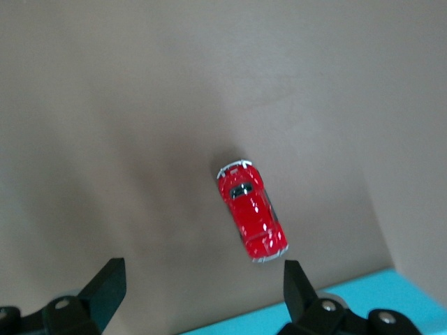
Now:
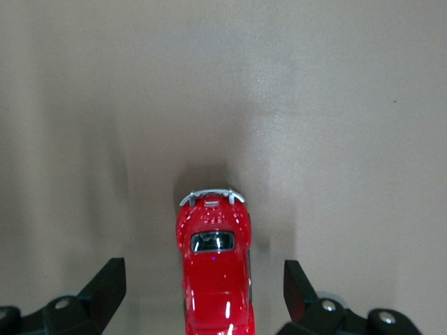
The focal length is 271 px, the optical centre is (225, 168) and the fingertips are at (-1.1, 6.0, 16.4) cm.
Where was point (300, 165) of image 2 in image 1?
[279, 133]
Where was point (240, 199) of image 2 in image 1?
[249, 163]
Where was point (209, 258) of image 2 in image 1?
[242, 200]
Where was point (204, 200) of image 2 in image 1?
[229, 171]
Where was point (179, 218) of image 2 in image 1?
[219, 186]
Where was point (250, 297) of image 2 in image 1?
[274, 216]
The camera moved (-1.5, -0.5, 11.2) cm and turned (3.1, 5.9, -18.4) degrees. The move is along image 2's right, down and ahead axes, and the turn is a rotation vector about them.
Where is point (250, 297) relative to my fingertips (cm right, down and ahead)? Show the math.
Match in image 1: (274, 216)
Lens distortion: small
Corrected for the turn = (274, 216) rotated by (-3.1, -5.9, 18.4) degrees = (227, 239)
Parallax in y = 239 − 297 = -58 px
Pixels from centre = 239 − 168 = 71 px
Depth = (focal length × move down − pixels from centre × move ahead) ÷ parallax = (271 × (-0.5) − 71 × 11.2) ÷ (-58) = (-135.5 − 795.2) ÷ (-58) = -930.7 ÷ (-58) = 16.0 cm
Right of the camera = (x − centre x) × depth ÷ focal length = (250 − 225) × 16.0 ÷ 271 = 1.5 cm
Down from the camera = (y − centre y) × depth ÷ focal length = (297 − 168) × 16.0 ÷ 271 = 7.6 cm
Offset = (right, down, depth) − fingertips = (1.5, 7.6, 16.0) − (-1.1, 6.0, 16.4) = (2.6, 1.6, -0.4) cm
Is that point where the fingertips would close? maybe
